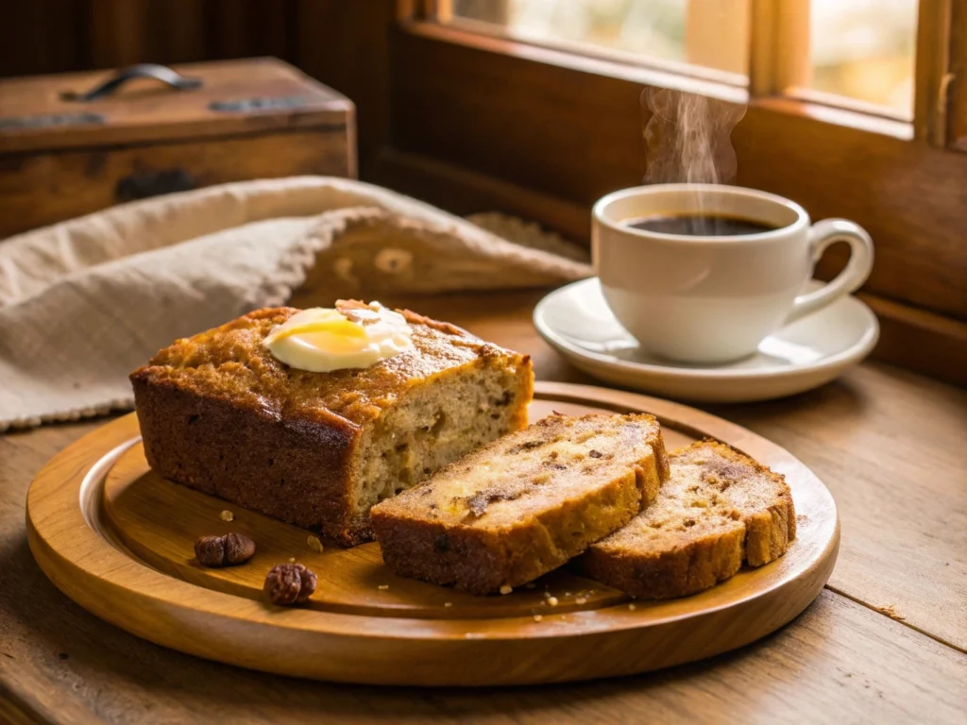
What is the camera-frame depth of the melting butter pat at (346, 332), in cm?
62.6
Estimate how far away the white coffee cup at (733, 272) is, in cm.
72.5
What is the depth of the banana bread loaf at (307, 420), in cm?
62.1
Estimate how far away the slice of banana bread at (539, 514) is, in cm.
56.5
